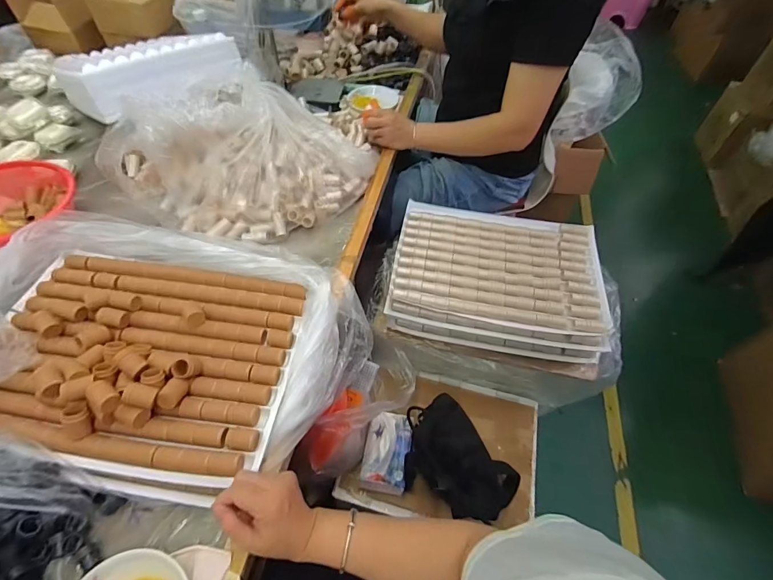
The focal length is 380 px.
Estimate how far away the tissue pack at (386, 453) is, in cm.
78.4
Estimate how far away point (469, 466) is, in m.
0.69
